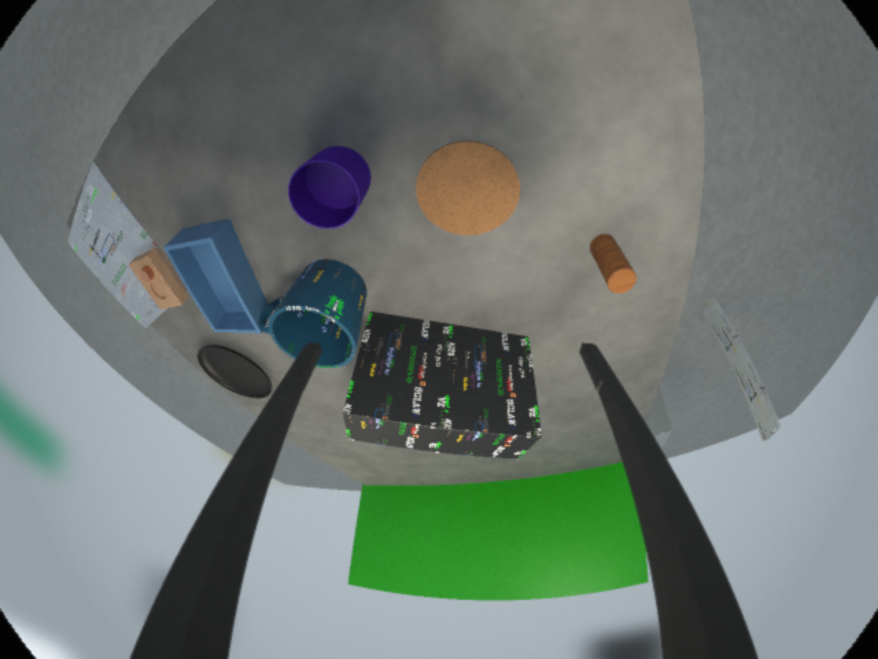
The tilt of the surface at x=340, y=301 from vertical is 4 degrees.
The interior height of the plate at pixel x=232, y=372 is 1.1 cm.
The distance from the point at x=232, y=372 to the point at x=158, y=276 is 24.8 cm.
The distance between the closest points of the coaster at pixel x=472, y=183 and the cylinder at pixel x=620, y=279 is 8.9 cm.
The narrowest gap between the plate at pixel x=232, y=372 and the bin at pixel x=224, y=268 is 8.2 cm.
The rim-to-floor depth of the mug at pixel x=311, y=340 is 7.9 cm.
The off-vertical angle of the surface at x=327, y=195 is 89 degrees.
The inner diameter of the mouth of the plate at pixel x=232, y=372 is 15.5 cm.
